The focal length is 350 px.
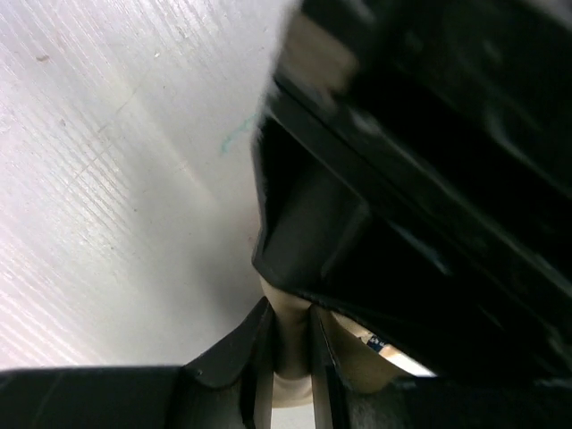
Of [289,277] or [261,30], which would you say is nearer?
[289,277]

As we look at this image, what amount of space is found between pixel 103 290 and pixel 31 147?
55mm

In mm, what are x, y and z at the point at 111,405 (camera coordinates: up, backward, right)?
(-15, -28, -15)

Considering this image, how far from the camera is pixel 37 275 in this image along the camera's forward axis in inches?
4.81

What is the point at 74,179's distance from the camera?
0.378 feet

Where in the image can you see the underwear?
(351, 363)

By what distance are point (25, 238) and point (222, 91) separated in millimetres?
83

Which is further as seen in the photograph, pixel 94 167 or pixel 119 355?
pixel 119 355

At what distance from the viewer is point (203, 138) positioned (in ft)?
0.403

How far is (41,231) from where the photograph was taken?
0.386ft

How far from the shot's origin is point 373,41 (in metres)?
0.038

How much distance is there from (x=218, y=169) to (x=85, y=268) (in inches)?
2.37

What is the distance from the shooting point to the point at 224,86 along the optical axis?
0.119m

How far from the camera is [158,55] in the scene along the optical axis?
0.110 metres

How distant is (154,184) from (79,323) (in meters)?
0.062

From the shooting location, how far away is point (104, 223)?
123mm

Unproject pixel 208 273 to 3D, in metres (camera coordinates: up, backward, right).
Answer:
(-0.021, -0.141, -0.034)
